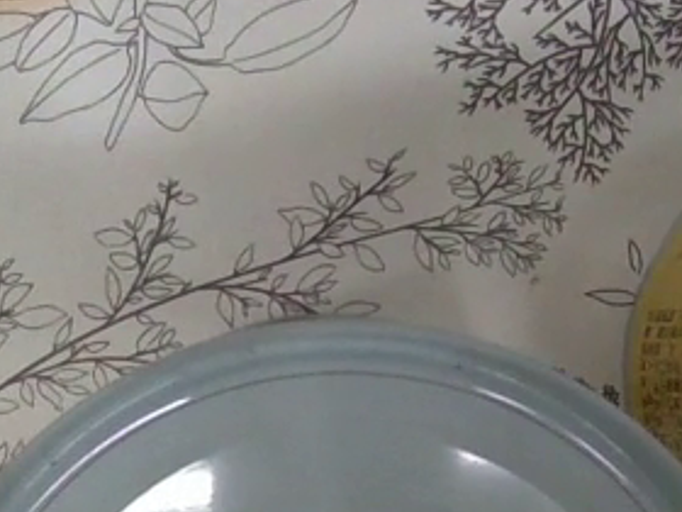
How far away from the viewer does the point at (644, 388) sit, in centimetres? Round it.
13 cm
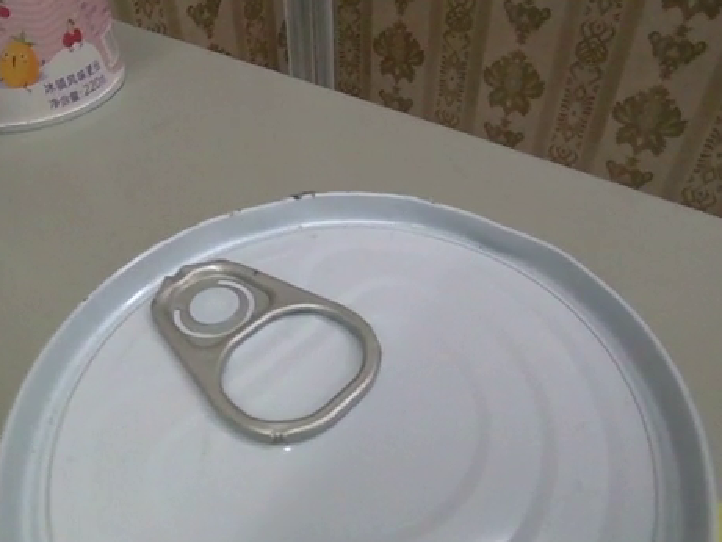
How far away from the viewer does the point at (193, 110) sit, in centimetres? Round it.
23 cm
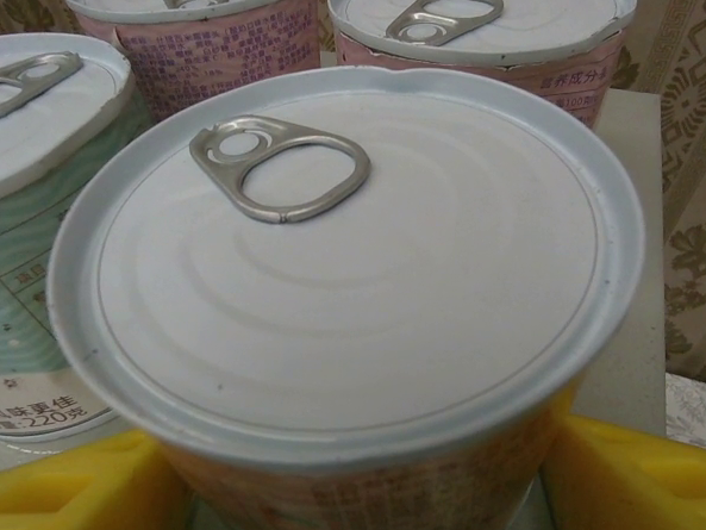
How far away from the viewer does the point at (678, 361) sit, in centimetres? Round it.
48 cm
